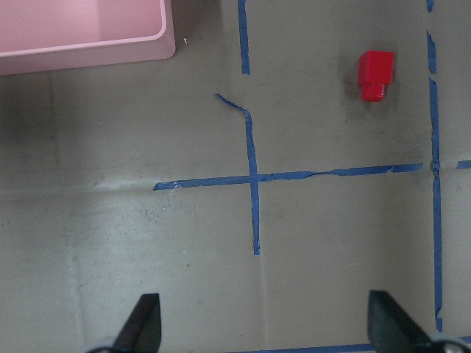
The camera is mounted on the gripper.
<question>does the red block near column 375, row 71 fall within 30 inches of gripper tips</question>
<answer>yep</answer>
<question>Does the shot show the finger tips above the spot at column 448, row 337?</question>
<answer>yep</answer>
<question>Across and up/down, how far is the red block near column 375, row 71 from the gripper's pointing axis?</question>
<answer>right by 6.0 inches; up by 6.1 inches</answer>
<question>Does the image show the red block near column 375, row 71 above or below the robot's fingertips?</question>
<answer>above</answer>
